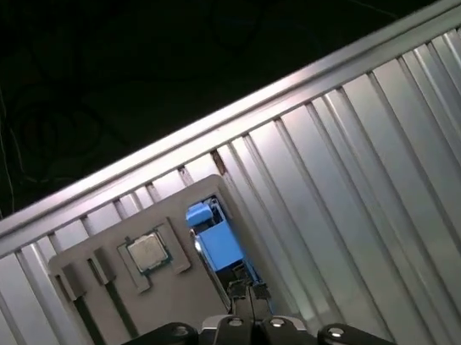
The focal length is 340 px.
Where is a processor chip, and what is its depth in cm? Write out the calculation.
Position in the image: (147, 249)
Opposite edges: (140, 238), (155, 266)
Size in pixels = √((155 − 140)² + (266 − 238)²) = 32 px
Actual size ≈ 3.3 cm
Distance = focal length × actual size ÷ size in pixels = 340 × 3.3 ÷ 32 = 35.1 cm
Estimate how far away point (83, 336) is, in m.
0.35
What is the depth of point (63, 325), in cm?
35.8
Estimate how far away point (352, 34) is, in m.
1.23
